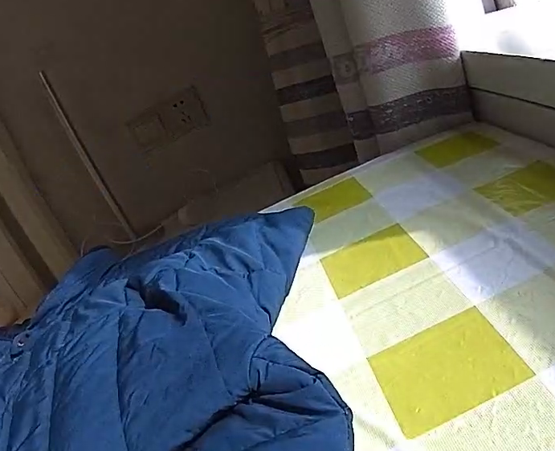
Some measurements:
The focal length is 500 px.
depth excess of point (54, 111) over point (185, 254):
73.3 cm.
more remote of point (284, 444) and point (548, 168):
Point (548, 168).
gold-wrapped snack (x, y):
Not in view.
